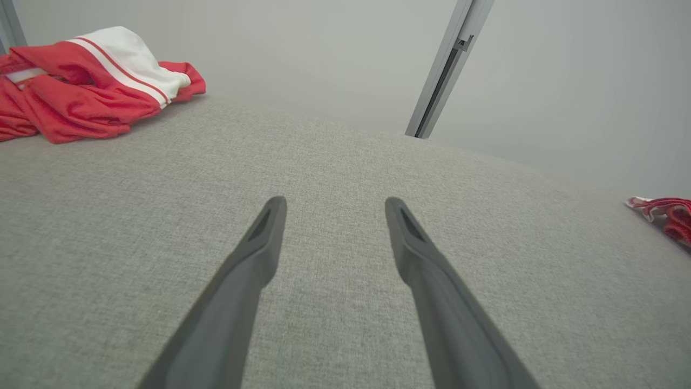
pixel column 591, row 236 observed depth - 28 cm.
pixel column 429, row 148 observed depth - 39 cm.
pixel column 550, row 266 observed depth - 23 cm.
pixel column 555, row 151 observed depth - 73 cm.
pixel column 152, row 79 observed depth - 29 cm.
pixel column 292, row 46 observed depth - 60 cm.
